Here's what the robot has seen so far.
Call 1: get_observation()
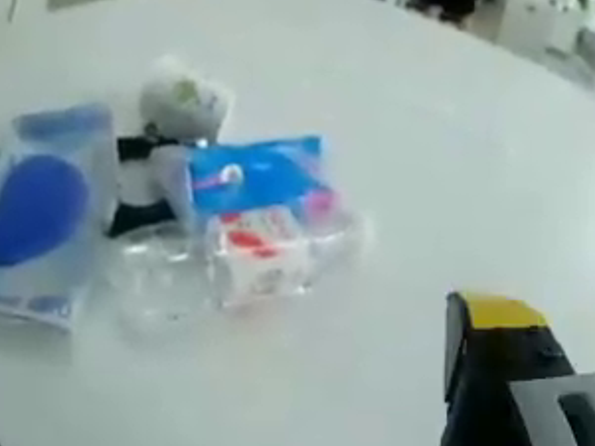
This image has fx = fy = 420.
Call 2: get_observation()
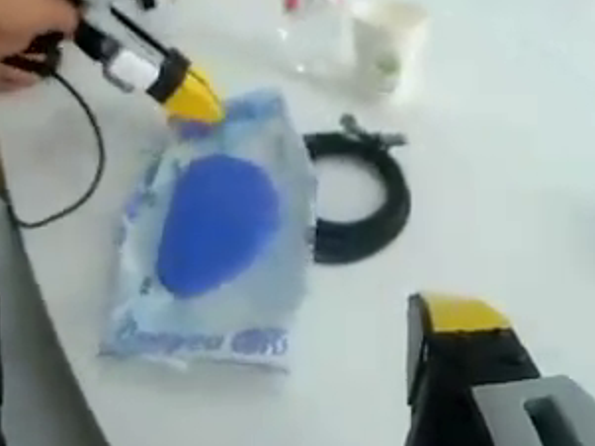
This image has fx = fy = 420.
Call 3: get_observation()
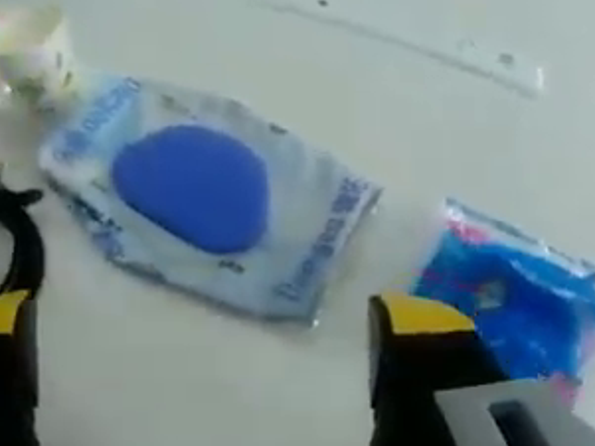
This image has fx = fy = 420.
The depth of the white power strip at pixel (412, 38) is 35.9 cm.
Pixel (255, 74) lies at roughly 32.6 cm from the camera.
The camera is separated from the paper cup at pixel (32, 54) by 22.4 cm.
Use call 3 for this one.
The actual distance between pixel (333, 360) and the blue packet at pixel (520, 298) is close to 10.4 cm.
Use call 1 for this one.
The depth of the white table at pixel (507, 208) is 42.4 cm.
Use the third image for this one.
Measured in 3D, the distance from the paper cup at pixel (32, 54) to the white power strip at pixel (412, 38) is 32.7 cm.
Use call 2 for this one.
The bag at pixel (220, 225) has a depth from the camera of 25.9 cm.
